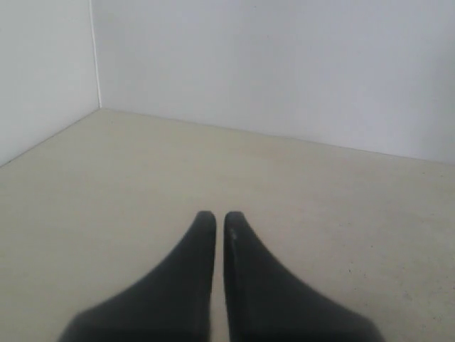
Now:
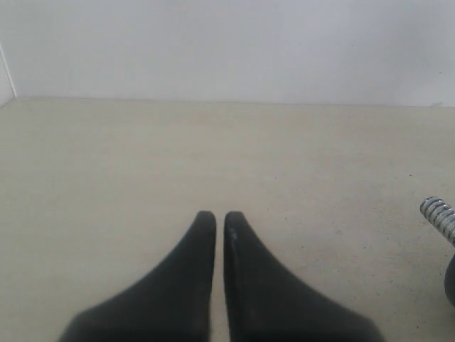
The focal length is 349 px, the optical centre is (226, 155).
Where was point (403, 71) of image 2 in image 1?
out of view
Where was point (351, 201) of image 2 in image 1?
[423, 265]
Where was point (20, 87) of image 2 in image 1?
[107, 100]
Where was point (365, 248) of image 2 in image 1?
[436, 319]
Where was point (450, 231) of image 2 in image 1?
out of view
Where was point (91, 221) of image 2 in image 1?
[158, 236]
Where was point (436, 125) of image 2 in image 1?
out of view
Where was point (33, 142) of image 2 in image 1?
[113, 153]
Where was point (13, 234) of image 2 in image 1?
[88, 237]
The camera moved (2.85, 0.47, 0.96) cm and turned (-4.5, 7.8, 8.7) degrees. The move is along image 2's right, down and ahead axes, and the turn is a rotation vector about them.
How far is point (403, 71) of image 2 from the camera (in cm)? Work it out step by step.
Match in image 1: out of view, so can't triangulate
Depth by eye ≈ 60.6 cm
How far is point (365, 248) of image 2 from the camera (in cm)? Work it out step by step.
Match in image 1: (436, 319)
Lens distortion: small
Without the rotation = (436, 319) rotated by (4.5, -7.8, -8.7) degrees = (389, 250)
Parallax in x = 389 - 365 = 24 px
Pixels from centre = 389 - 226 = 163 px
Depth = (focal length × move right - pixels from centre × move ahead) / parallax = (349 × 2.85 - 163 × 0.96) / 24 = (994.65 - 156.48) / 24 = 838.17 / 24 = 34.9 cm
